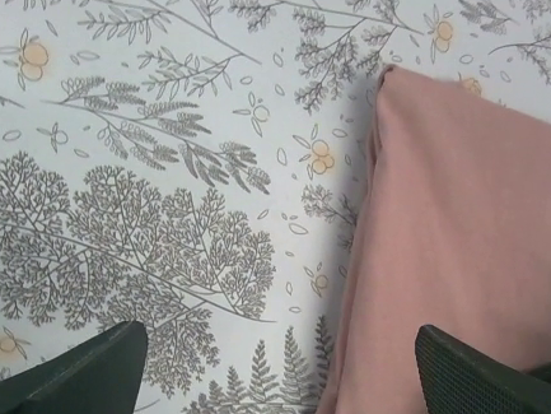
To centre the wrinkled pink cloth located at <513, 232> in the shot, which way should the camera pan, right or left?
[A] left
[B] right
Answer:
[B] right
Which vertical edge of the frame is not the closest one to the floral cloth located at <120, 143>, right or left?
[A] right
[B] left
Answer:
[A] right
